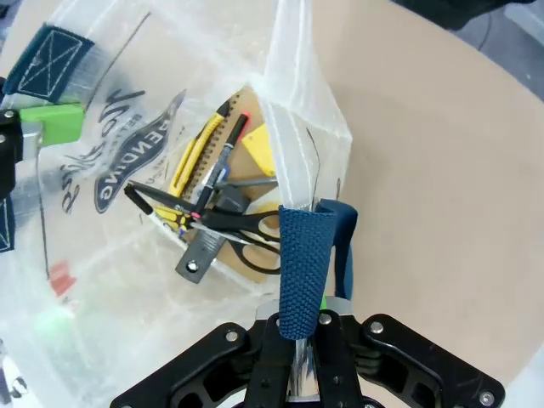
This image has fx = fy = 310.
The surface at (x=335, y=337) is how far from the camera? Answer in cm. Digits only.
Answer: 8.9
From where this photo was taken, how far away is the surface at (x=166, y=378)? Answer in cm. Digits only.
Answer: 7.8
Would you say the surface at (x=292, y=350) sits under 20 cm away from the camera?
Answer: Yes.
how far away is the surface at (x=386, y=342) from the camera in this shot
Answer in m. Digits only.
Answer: 0.085
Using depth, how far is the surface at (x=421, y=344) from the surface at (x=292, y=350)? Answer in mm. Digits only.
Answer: 40
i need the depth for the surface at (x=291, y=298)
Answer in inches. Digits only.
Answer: 3.7
